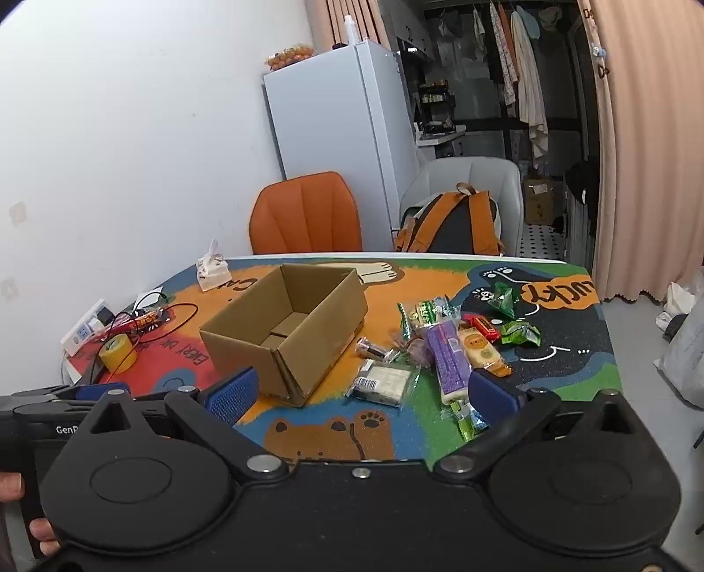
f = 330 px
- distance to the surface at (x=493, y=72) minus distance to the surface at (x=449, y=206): 106.3cm
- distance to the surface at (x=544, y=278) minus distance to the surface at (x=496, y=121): -223.1cm
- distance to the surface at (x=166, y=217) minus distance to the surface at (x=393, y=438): 64.9cm
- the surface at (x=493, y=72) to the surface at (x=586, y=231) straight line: 152.2cm
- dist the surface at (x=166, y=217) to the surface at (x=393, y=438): 104.8cm
